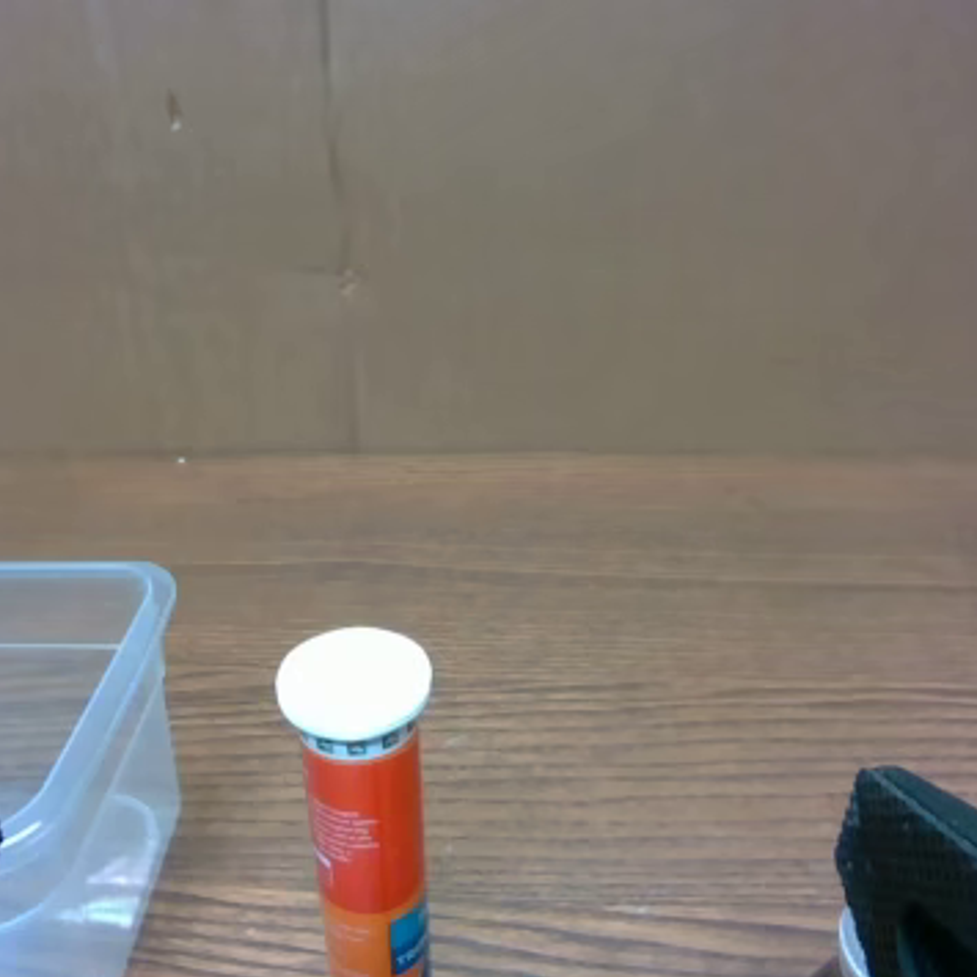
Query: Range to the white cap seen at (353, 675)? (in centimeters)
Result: 19.9 centimeters
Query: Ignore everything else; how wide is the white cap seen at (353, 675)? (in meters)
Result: 0.034 meters
